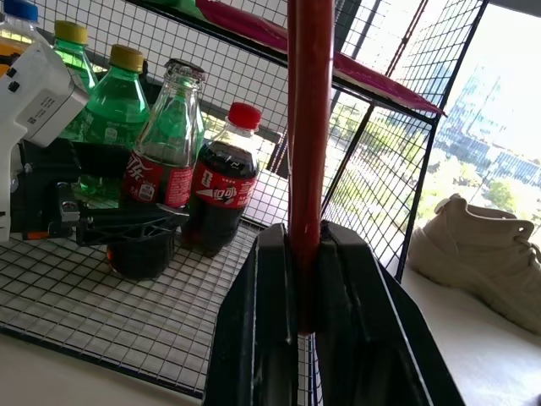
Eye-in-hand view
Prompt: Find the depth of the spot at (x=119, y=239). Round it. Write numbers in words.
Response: nine inches

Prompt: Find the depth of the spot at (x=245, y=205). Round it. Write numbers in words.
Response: thirteen inches

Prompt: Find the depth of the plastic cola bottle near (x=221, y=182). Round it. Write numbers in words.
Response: twelve inches

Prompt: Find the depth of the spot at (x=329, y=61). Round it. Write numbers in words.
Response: three inches

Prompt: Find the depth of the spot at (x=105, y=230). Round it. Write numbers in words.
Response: eight inches

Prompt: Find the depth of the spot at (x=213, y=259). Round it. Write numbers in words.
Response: thirteen inches

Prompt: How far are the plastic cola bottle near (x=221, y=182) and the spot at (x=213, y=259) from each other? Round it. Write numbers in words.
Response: four inches

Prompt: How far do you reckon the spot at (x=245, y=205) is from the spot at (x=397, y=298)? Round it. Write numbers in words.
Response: ten inches

